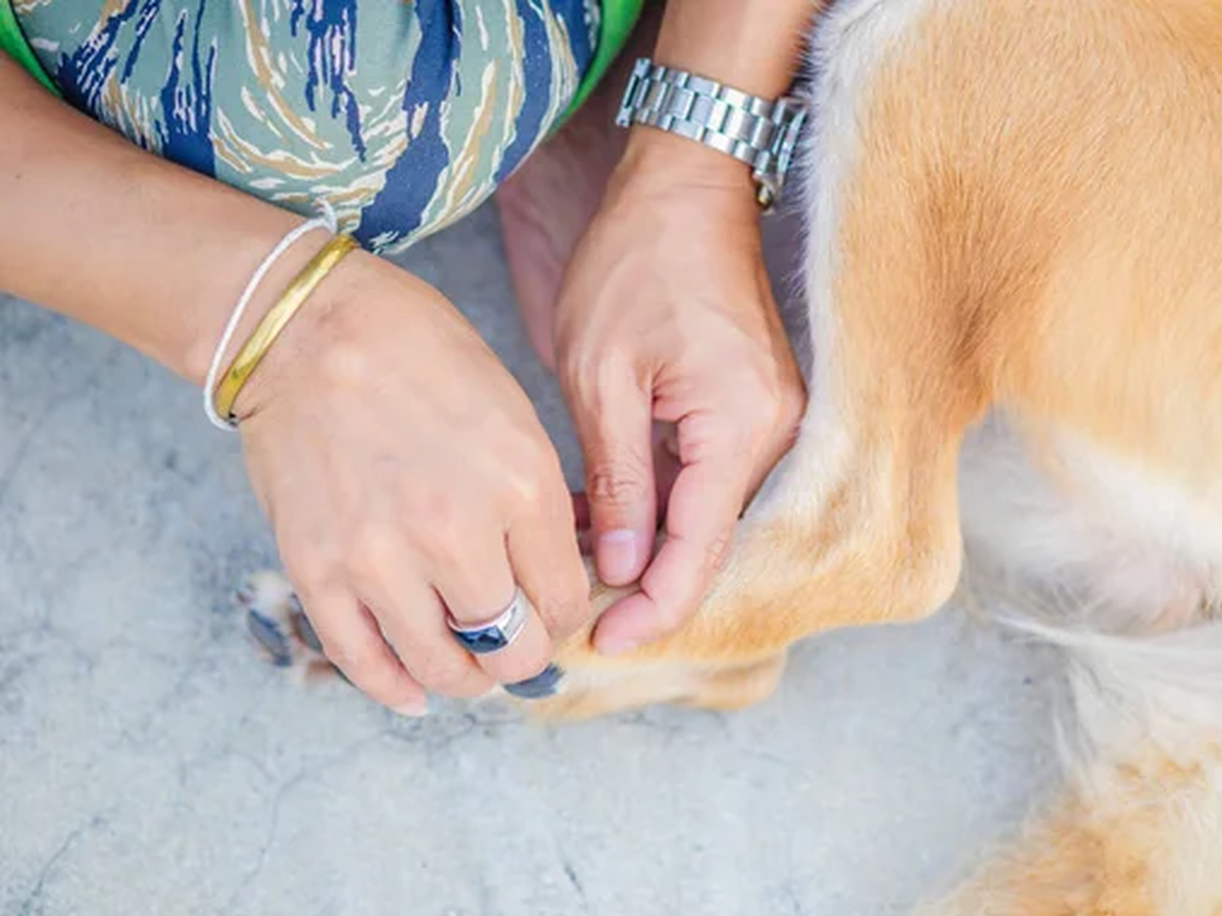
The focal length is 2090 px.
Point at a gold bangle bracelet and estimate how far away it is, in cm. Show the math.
Location: (278, 321)
Endpoints: (218, 410), (343, 235)
Span in the image = sqrt((343 - 218)**2 + (410 - 235)**2) = 215 px
Physical span ~ 5.8 cm
Distance from the camera = focal length * physical span / span in the image = 2090 * 5.8 / 215 = 56.4 cm
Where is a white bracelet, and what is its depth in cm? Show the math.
Location: (247, 302)
Endpoints: (201, 403), (324, 203)
Span in the image = sqrt((324 - 201)**2 + (403 - 203)**2) = 235 px
Physical span ~ 6.3 cm
Distance from the camera = focal length * physical span / span in the image = 2090 * 6.3 / 235 = 56.0 cm
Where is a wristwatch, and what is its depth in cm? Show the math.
Location: (719, 121)
Endpoints: (627, 83), (791, 153)
Span in the image = sqrt((791 - 627)**2 + (153 - 83)**2) = 178 px
Physical span ~ 5.5 cm
Distance from the camera = focal length * physical span / span in the image = 2090 * 5.5 / 178 = 64.6 cm
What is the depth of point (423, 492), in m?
0.554
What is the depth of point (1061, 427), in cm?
64.9
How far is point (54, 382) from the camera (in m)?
0.759
